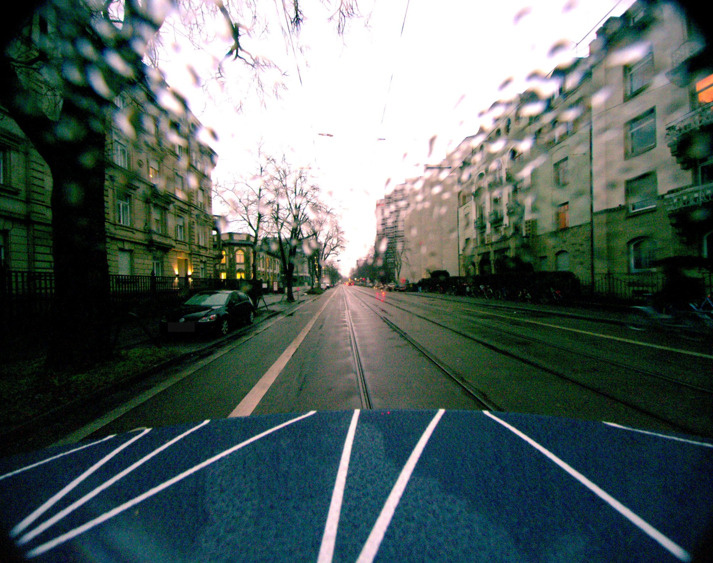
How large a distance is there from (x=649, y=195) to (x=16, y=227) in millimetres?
32296

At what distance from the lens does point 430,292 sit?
31.7m

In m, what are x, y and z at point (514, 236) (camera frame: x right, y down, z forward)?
(13.90, -4.21, 22.18)

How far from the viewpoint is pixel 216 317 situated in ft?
25.1

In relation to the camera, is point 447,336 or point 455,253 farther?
point 455,253

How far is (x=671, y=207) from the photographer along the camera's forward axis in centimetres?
1227

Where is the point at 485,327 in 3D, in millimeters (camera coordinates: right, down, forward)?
(4336, 1483, 8539)

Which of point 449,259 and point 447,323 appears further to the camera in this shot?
point 449,259

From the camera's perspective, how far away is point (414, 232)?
65202 millimetres

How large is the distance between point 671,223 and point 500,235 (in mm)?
15765

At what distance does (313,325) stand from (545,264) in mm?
21751

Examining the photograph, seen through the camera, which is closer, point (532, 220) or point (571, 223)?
point (571, 223)

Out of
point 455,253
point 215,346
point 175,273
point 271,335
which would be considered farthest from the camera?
point 455,253

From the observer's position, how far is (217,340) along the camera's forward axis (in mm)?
7749

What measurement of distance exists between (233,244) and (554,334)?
4030 centimetres

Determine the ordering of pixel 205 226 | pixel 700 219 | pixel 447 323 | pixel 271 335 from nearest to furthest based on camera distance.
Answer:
pixel 271 335
pixel 447 323
pixel 700 219
pixel 205 226

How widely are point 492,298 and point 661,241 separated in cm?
899

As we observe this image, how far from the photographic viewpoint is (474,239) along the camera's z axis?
1254 inches

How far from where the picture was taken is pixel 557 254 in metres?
20.3

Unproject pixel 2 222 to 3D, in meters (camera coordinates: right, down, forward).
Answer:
(-15.36, -2.67, 10.81)

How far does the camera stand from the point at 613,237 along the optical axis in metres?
16.0

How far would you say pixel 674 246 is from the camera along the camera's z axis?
504 inches

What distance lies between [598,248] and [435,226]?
35.4m
